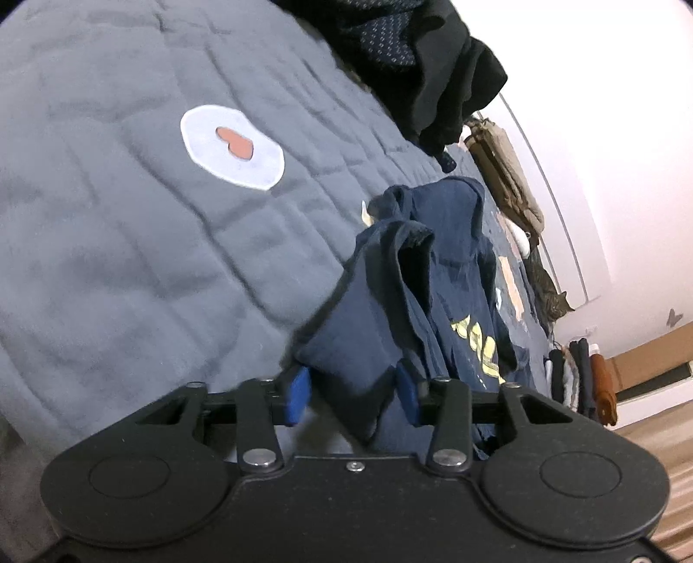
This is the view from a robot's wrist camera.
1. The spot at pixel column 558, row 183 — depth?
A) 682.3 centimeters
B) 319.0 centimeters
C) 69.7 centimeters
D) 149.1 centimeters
D) 149.1 centimeters
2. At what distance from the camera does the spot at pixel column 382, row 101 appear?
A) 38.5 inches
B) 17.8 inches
B) 17.8 inches
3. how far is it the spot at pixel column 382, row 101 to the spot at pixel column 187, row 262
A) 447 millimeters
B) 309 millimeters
A) 447 millimeters
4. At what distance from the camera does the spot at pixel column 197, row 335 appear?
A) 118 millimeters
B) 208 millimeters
A) 118 millimeters
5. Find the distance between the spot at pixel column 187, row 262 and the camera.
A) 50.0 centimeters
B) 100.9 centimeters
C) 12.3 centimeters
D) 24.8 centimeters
C) 12.3 centimeters
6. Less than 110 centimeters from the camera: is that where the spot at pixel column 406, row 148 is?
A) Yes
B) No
A) Yes
